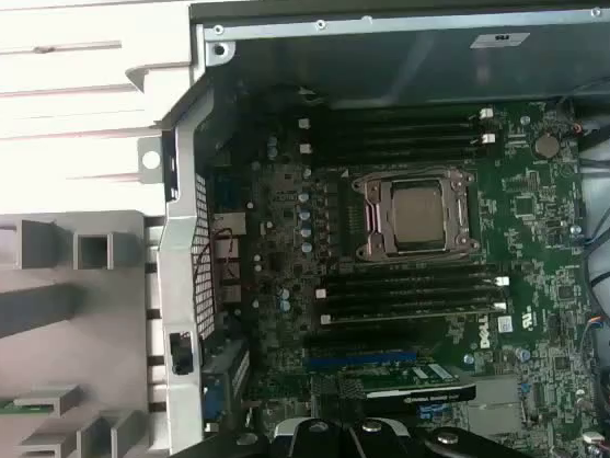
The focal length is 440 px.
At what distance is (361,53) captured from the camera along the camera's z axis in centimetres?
26.0

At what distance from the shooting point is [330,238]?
1.153ft

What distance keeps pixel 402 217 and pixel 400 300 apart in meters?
0.07

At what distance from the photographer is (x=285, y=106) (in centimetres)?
34.6

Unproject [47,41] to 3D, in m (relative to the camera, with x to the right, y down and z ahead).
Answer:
(-0.226, -0.165, 0.380)

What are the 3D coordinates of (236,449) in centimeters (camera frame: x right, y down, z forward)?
(-1.7, 5.3, 10.4)

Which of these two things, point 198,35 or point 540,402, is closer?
point 198,35

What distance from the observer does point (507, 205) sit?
360 mm

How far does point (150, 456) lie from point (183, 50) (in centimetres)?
32.7

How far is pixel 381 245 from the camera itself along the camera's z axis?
0.35 metres

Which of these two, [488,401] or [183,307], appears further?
[488,401]

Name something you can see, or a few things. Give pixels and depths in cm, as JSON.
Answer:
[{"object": "slatted table", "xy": [60, 94], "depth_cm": 37.8}]

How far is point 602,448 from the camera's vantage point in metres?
0.35

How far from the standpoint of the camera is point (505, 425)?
1.128 feet

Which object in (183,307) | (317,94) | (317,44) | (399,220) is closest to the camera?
(183,307)

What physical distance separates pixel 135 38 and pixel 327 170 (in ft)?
0.61

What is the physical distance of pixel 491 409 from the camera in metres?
0.34

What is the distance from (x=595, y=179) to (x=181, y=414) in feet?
1.24
